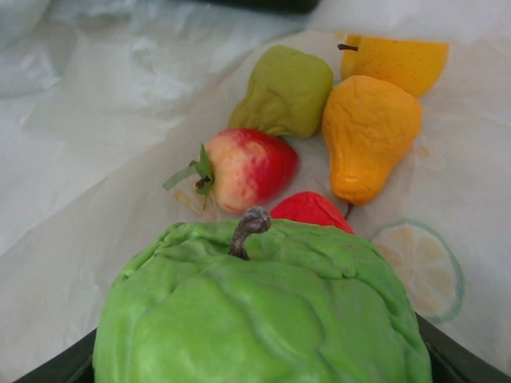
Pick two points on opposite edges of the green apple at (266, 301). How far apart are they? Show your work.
True size ~ 6.9 cm
Opposite edges: (105, 301), (409, 301)
Size in the image = 409 - 105 = 304 px
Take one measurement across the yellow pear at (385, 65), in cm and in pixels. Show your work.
True size ~ 7.5 cm
Opposite edges: (342, 61), (442, 71)
Size in the image = sqrt((442 - 342)**2 + (71 - 61)**2) = 100 px
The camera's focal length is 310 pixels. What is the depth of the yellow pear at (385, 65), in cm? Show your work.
Distance = focal length * true size / size in the image = 310 * 7.5 / 100 = 23.2 cm
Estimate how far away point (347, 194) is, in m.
0.207
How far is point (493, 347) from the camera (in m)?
0.167
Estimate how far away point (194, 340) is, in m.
0.055
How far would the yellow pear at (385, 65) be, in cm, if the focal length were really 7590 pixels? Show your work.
Distance = focal length * true size / size in the image = 7590 * 7.5 / 100 = 569.2 cm
